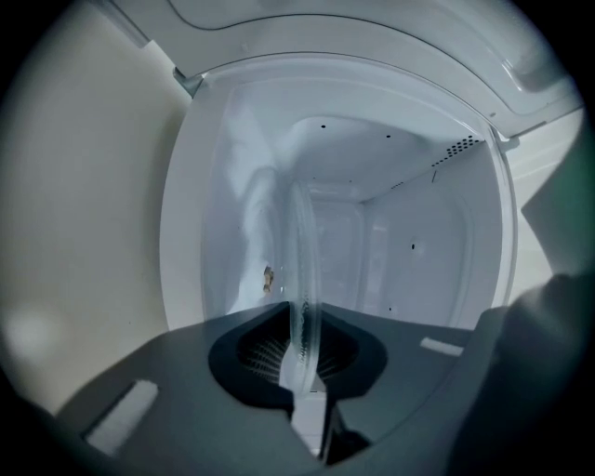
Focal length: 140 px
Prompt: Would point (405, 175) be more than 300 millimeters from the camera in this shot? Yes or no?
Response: No.

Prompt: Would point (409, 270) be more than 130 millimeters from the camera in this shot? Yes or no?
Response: Yes.

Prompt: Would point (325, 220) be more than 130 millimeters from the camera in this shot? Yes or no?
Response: Yes.

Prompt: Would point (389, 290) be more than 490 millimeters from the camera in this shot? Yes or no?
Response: No.

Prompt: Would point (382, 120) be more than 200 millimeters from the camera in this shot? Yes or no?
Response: No.

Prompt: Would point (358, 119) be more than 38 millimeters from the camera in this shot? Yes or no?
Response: Yes.

